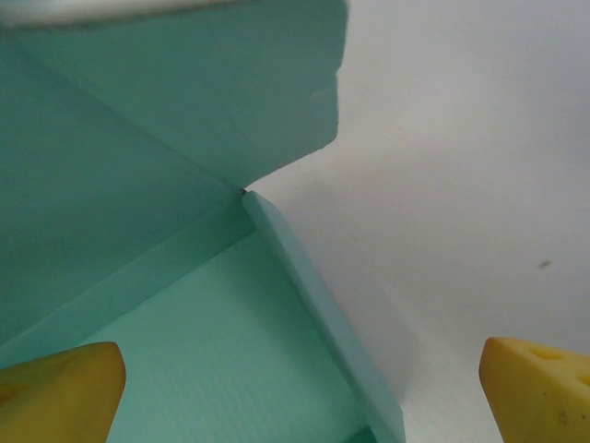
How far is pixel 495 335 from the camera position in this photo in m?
0.149

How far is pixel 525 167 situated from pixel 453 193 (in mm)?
34

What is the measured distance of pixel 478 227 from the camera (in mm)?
158

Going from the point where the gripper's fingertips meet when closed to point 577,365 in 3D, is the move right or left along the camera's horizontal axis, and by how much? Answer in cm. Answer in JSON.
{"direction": "right", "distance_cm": 5.7}

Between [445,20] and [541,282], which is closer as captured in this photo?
[541,282]

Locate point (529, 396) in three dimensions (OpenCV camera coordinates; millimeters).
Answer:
(50, 38, 76)

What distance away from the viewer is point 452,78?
17.2cm

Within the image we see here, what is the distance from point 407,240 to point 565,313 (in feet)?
0.227

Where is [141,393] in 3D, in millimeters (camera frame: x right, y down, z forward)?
(-72, 79, 164)

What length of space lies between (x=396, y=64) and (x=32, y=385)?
0.604 feet

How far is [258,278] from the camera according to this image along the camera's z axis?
16.7 cm

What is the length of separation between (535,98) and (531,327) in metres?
0.103

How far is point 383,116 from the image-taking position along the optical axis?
173 mm

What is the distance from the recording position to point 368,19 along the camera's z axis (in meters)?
0.184

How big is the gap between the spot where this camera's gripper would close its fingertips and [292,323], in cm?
6.8

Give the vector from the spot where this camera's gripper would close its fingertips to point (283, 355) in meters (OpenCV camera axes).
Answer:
(-0.007, 0.024, 0.065)

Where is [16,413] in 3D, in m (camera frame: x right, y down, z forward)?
(-0.048, 0.033, 0.061)

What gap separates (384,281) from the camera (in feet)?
0.523

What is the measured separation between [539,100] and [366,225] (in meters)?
0.099

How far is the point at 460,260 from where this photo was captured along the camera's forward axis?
15.7cm

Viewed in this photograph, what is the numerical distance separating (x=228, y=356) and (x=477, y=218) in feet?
0.419

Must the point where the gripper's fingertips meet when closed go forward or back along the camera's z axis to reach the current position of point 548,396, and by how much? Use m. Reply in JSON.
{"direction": "back", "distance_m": 0.023}

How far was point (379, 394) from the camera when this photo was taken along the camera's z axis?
141mm
